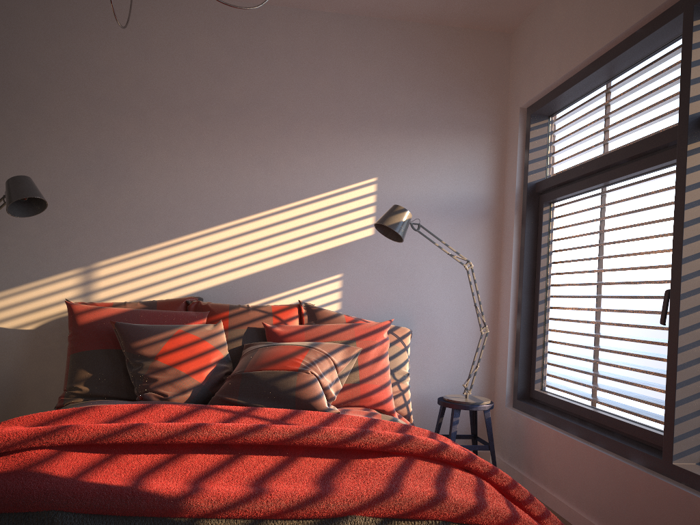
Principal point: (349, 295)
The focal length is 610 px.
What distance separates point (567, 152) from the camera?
3.62 meters

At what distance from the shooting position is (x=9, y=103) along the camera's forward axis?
3.65 m

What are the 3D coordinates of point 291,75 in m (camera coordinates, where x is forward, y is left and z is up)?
(3.89, 0.38, 1.42)

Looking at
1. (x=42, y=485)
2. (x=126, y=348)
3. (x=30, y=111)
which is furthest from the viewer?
(x=30, y=111)

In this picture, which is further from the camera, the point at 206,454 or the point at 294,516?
the point at 206,454

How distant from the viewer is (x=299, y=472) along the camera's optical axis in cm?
186

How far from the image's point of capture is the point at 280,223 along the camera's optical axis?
3885mm

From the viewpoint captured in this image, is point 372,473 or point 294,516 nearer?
point 294,516

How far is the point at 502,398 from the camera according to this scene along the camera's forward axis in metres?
3.95

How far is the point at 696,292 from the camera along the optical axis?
241 cm

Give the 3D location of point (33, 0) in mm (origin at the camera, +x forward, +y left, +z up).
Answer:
(3670, 1917, 1792)

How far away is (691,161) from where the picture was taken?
94.5 inches

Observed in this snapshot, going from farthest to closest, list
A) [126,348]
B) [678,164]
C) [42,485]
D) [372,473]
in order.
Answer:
1. [126,348]
2. [678,164]
3. [372,473]
4. [42,485]

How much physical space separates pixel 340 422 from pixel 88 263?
2244mm

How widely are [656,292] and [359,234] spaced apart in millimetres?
1845

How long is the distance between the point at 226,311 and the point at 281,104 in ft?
4.56

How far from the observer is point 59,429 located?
5.90 ft

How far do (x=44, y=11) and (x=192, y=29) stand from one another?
88 centimetres

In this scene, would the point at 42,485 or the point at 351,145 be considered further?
the point at 351,145

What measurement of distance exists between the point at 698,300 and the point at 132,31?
3.47 meters

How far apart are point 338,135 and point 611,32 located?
1.70m

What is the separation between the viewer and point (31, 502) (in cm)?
158

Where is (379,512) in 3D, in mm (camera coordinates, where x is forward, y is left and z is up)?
(1707, -82, -611)
